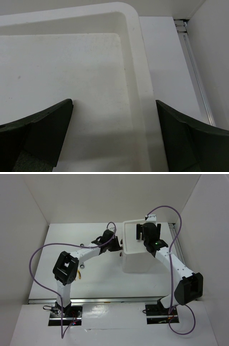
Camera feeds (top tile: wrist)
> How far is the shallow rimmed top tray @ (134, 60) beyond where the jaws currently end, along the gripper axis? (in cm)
Approximately 2.2 cm
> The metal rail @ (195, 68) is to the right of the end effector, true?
Yes
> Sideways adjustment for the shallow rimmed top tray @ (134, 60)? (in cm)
Right by 2.2 cm
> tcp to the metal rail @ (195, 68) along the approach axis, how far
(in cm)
Approximately 28.3 cm
